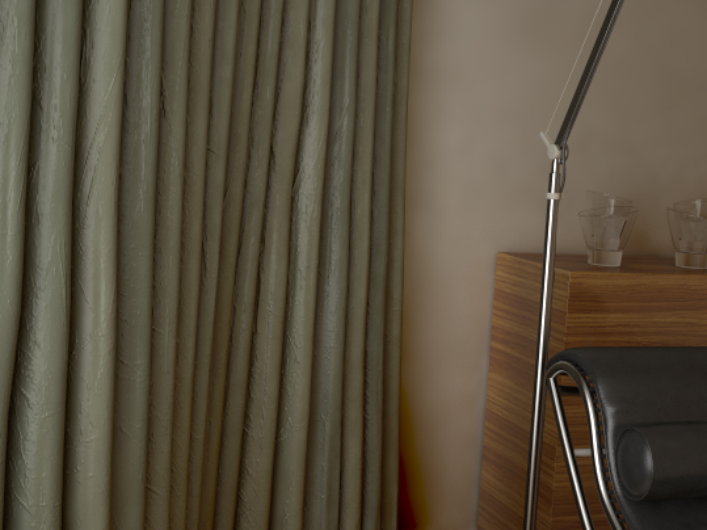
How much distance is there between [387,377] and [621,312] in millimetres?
597

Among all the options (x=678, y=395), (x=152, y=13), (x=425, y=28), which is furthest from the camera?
(x=425, y=28)

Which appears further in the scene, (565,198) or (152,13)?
(565,198)

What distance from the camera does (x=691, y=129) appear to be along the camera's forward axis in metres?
3.35

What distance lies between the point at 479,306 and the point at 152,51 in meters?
1.56

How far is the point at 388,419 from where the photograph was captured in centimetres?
289

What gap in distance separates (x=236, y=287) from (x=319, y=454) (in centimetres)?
50

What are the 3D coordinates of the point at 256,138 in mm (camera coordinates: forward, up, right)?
(2337, 256, -195)

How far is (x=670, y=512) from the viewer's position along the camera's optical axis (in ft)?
6.91

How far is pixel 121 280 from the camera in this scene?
191 cm

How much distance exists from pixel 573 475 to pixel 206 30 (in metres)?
1.09

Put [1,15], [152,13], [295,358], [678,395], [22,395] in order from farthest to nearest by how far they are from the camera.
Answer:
[295,358]
[678,395]
[152,13]
[22,395]
[1,15]

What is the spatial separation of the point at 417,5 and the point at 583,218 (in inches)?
28.0

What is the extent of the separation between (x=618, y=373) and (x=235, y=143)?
86 cm

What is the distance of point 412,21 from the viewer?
305cm

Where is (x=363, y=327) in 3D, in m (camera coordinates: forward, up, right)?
(2.71, -0.14, 0.03)

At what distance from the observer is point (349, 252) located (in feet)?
8.80

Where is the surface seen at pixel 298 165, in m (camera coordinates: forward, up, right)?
(2.50, 0.21, -0.12)

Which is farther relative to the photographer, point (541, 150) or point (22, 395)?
point (541, 150)

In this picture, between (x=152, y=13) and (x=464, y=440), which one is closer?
(x=152, y=13)

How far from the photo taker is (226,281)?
228cm

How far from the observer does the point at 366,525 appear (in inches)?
111

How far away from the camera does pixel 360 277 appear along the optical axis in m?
2.69
